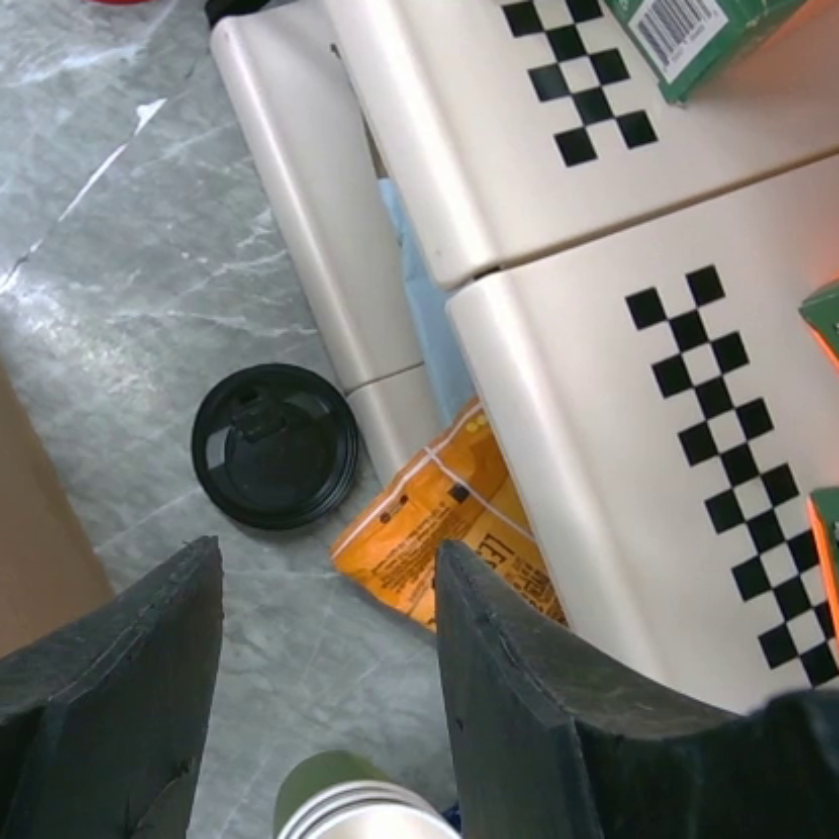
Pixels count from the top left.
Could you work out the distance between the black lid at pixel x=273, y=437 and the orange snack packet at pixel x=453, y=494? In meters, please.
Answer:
Close to 0.107 meters.
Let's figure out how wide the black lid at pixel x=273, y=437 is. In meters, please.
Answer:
0.092 meters wide.
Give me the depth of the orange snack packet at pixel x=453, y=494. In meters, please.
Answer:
Looks like 0.412 meters.
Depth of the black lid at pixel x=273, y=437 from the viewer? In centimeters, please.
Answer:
44.6 centimeters from the camera.
